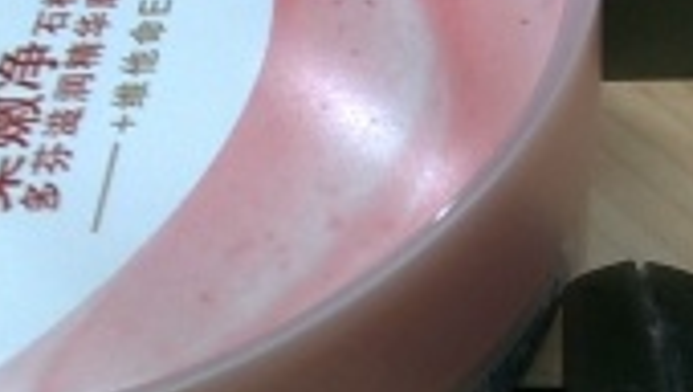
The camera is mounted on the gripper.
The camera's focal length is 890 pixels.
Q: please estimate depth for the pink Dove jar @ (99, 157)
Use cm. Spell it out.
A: eight centimetres
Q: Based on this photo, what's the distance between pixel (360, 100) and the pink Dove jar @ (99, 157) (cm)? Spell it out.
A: two centimetres
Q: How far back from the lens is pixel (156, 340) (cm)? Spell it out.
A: six centimetres
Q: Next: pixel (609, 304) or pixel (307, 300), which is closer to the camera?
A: pixel (307, 300)
